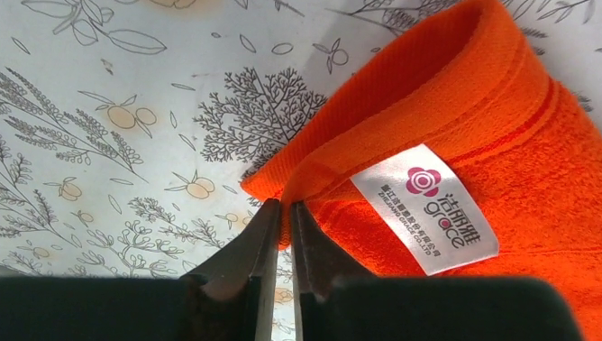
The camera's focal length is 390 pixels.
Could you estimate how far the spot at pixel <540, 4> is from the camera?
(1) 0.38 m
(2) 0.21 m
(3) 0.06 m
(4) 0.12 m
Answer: (4) 0.12 m
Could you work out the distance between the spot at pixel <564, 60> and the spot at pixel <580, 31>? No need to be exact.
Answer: 0.01 m
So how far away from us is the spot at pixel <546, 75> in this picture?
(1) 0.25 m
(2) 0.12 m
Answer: (2) 0.12 m
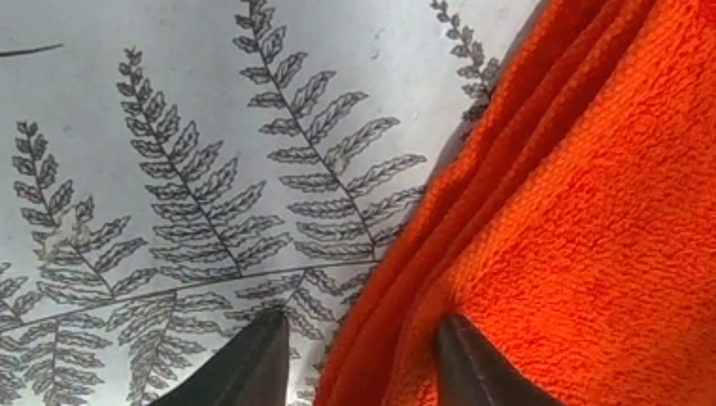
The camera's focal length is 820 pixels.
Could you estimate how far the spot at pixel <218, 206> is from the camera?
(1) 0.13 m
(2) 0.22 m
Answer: (1) 0.13 m
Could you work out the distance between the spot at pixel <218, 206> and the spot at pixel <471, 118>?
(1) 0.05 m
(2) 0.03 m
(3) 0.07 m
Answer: (1) 0.05 m
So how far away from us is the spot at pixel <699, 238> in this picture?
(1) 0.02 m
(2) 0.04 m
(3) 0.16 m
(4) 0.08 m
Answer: (3) 0.16 m
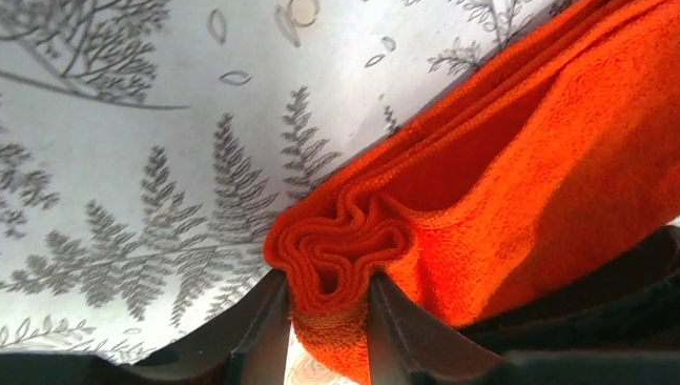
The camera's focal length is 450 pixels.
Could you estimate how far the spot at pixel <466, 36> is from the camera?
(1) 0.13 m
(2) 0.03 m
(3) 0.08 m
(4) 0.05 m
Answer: (1) 0.13 m
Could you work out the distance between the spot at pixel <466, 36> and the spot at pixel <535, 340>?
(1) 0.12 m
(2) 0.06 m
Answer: (1) 0.12 m
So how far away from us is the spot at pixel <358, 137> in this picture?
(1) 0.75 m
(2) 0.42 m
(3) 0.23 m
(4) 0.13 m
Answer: (4) 0.13 m
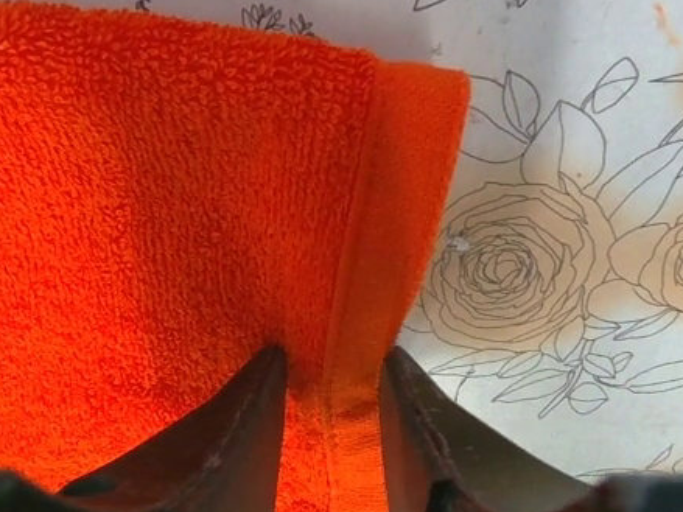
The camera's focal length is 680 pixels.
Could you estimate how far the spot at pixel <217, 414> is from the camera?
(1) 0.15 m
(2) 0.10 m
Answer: (2) 0.10 m
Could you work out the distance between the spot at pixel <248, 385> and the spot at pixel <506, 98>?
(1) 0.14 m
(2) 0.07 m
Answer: (2) 0.07 m
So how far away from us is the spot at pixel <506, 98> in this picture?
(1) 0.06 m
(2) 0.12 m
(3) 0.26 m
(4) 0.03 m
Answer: (2) 0.12 m
